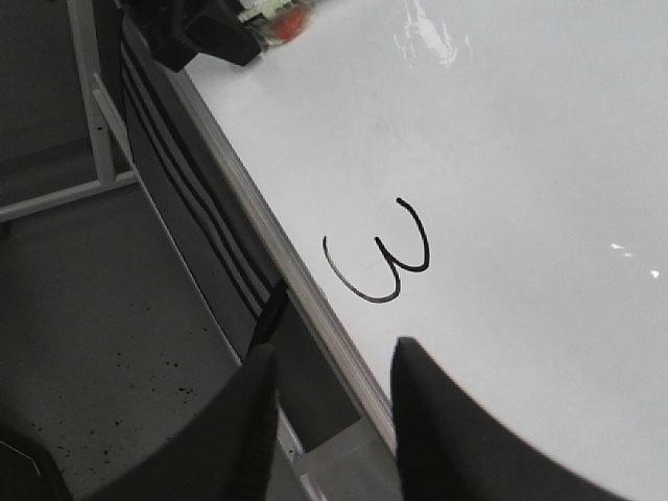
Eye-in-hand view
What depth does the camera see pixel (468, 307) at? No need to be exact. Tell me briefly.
The camera is separated from pixel (468, 307) by 31 centimeters.
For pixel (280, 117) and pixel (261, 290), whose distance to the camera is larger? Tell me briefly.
Of pixel (280, 117) and pixel (261, 290), the one with the larger depth is pixel (261, 290).
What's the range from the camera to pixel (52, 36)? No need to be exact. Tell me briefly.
Pixel (52, 36) sits 92 centimeters from the camera.
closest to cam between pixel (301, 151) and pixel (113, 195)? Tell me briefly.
Of the two, pixel (301, 151) and pixel (113, 195), the one nearest the camera is pixel (301, 151).
